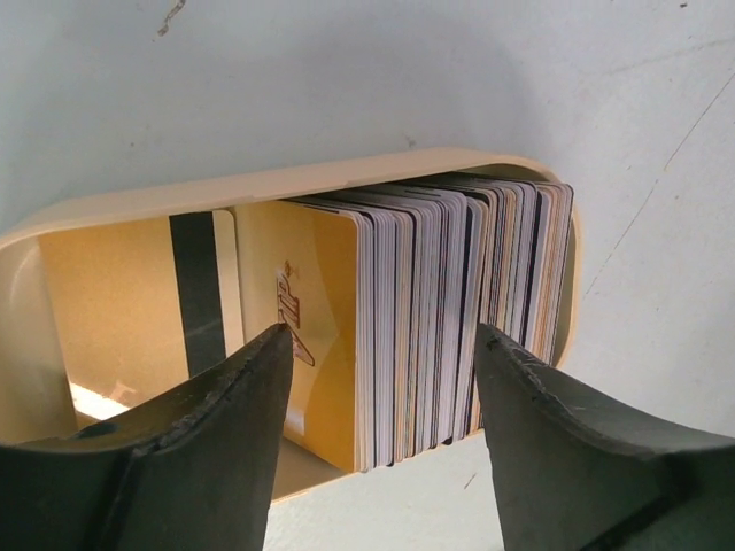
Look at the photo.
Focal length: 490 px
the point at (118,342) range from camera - 165 mm
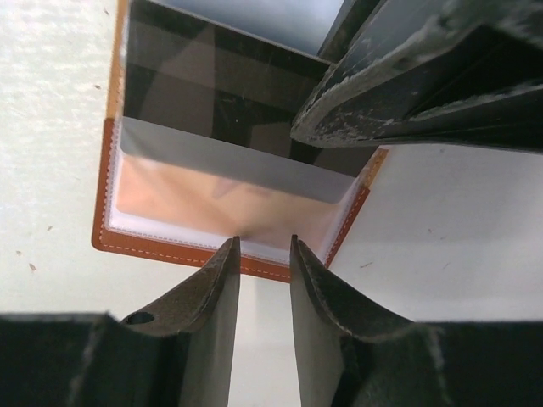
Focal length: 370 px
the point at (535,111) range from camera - 78 mm
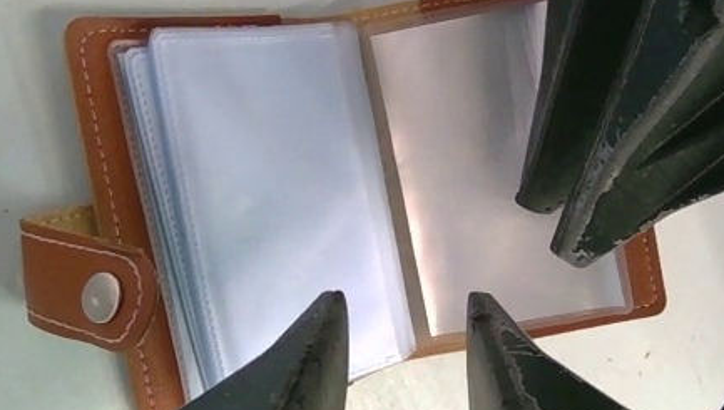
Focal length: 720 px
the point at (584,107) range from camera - 171 mm
